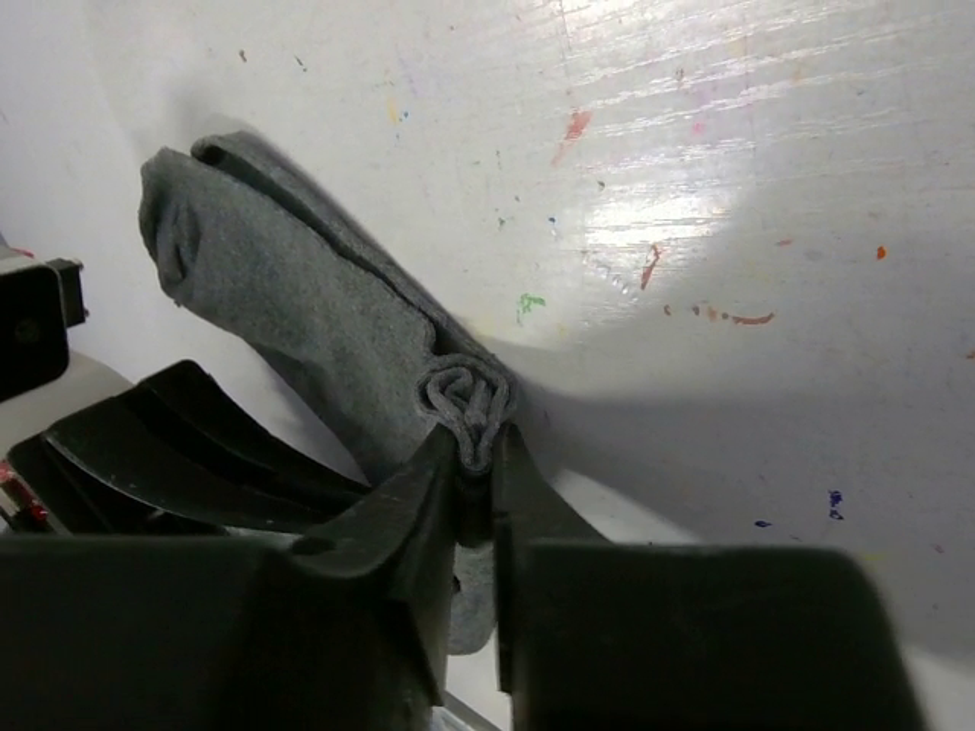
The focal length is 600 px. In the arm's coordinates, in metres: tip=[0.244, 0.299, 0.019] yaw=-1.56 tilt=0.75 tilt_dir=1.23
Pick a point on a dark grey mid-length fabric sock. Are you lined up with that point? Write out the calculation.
Dark grey mid-length fabric sock: at (255, 252)
Spot straight below the gripper: (502, 418)
Gap right in the picture ≈ -0.087 m
Gap up in the picture ≈ 0.024 m
Picture right, in the arm's axes = (cos(yaw), sin(yaw)) = (cos(-1.56), sin(-1.56)) = (0.011, -1.000)
Picture up, in the arm's axes = (-sin(yaw), cos(yaw)) = (1.000, 0.011)
Move = gap right * picture right + gap up * picture up = -0.087 * (0.011, -1.000) + 0.024 * (1.000, 0.011) = (0.023, 0.087) m
Goal = tip + move = (0.244, 0.299) + (0.023, 0.087) = (0.267, 0.386) m
Distance to move = sqrt(0.023^2 + 0.087^2) = 0.090 m
Lined up (within 0.02 m)? 0.090 >= 0.02, so no
